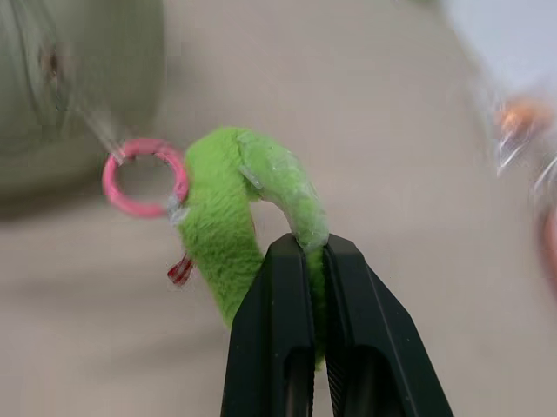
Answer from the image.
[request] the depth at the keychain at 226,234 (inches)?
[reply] 3.7in
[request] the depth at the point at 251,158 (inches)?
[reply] 4.0in
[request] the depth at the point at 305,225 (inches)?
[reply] 3.4in
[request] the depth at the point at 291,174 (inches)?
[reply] 3.7in
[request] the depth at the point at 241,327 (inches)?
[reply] 2.5in
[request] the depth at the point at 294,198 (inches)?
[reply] 3.5in
